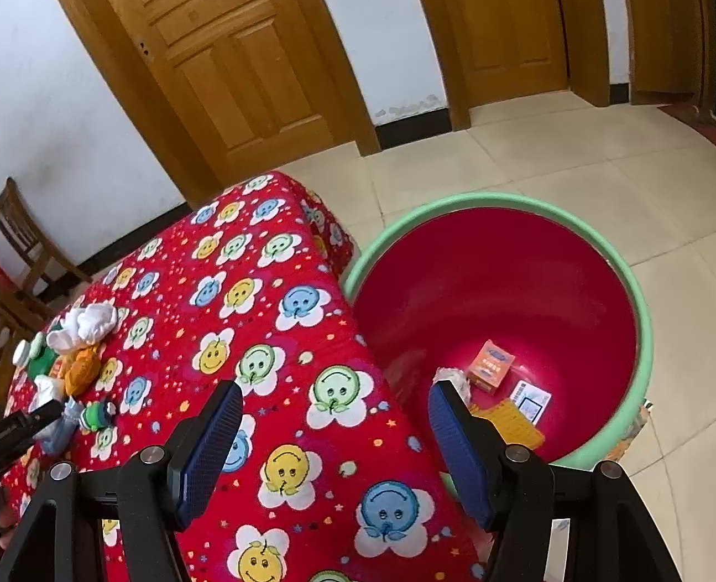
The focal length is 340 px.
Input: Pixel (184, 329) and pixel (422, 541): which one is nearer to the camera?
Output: pixel (422, 541)
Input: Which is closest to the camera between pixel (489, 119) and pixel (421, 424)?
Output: pixel (421, 424)
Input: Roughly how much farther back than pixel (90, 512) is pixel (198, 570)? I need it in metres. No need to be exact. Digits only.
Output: 0.07
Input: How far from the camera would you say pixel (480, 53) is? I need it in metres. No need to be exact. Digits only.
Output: 1.31
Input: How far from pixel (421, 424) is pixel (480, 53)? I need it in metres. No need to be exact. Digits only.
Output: 1.71
